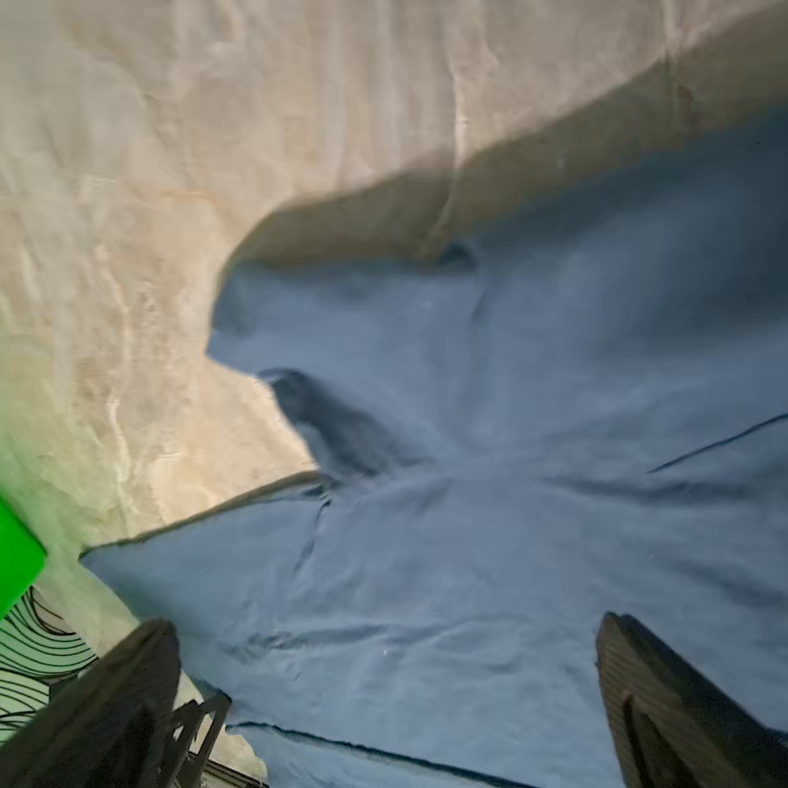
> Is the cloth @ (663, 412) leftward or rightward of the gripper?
right
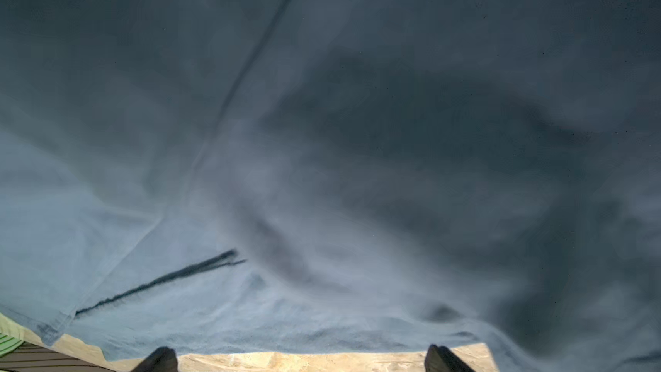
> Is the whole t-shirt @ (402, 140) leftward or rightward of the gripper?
right
